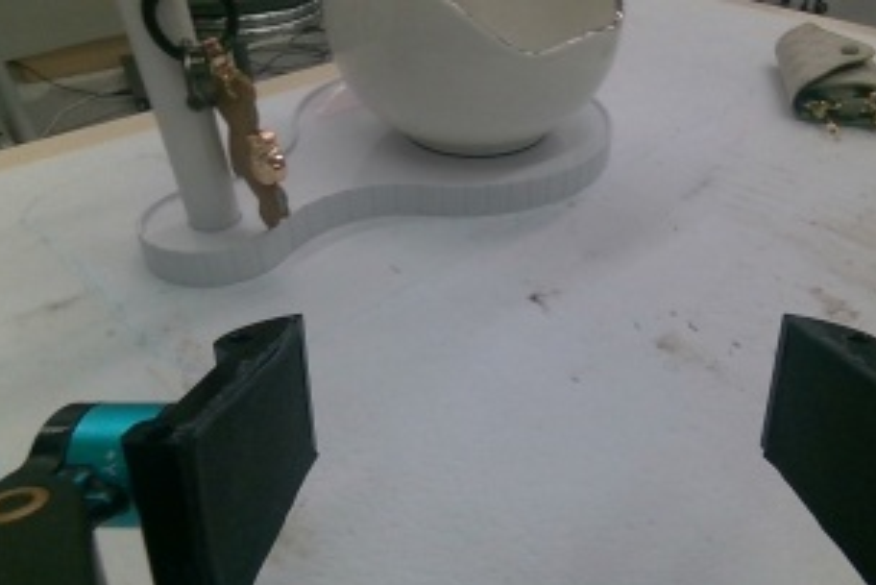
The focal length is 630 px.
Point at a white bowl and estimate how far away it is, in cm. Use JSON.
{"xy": [468, 70], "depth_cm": 24.7}
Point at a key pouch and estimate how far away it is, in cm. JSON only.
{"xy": [837, 87], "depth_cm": 38.1}
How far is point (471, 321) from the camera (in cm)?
23.1
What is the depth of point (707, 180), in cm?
32.7
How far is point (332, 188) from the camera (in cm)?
27.3
